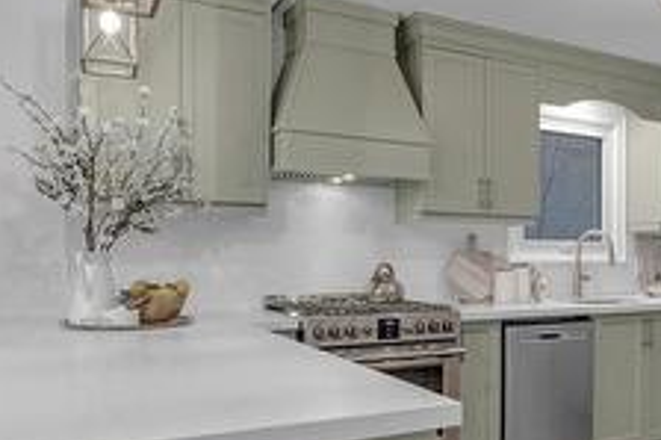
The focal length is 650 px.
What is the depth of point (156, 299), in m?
2.311
